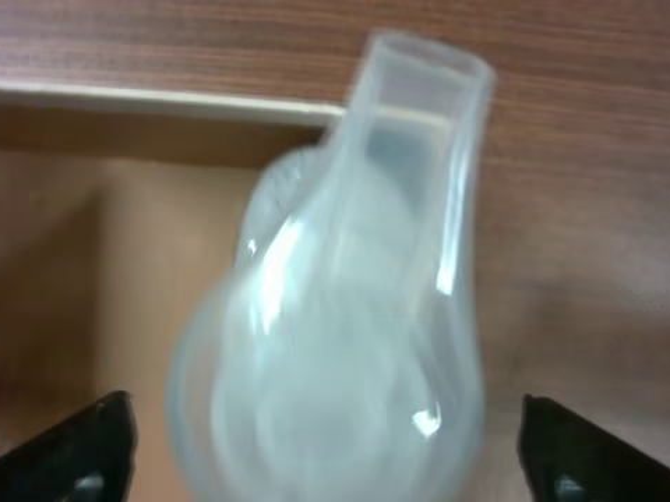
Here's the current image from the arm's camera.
Input: Would pixel column 550, row 317 be more than 30 centimetres from the camera in this shot? Reply YES or NO.
Output: NO.
Input: For this image, determine the depth of pixel column 616, row 262. Roughly is fine.
Output: 21 centimetres.
Input: Depth to pixel column 570, row 286, please. Roughly is fine.
Output: 22 centimetres.
Input: What's the range from the camera to pixel column 489, row 244? Roughly is fine.
Output: 21 centimetres.
Input: If I'm looking through this camera, how far away is pixel column 164, row 66? Roughly is fine.
Output: 21 centimetres.
Input: How far away does pixel column 127, row 393 sit from the point where this was shot? Roughly is fine.
Output: 22 centimetres.
Input: I need to know if pixel column 653, row 71 is closer than 10 centimetres to the camera. Reply YES or NO.
Output: NO.
